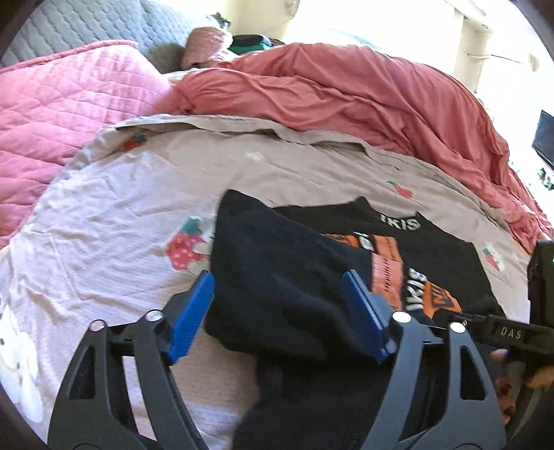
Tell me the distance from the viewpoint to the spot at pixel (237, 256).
Maybe 160 millimetres.
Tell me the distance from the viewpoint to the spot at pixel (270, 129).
Maybe 453 millimetres.
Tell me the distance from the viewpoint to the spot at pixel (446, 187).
Maybe 455 millimetres.
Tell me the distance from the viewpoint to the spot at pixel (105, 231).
Maybe 198 millimetres.
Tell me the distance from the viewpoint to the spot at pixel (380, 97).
Maybe 473 millimetres.
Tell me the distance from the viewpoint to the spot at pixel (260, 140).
Maybe 439 millimetres.
